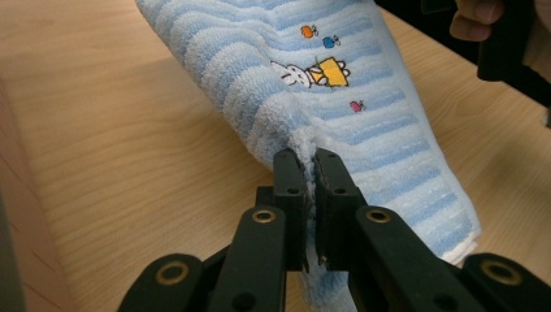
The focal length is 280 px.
<question>Looking at this photo, what's the depth of the rabbit embroidery at pixel (311, 73)?</question>
<answer>18.6 cm.</answer>
<question>Looking at this photo, what's the depth of the blue striped towel at pixel (338, 98)?</question>
<answer>18.4 cm.</answer>
<question>Looking at this photo, what's the depth of point (137, 176)?</question>
<answer>17.0 cm.</answer>
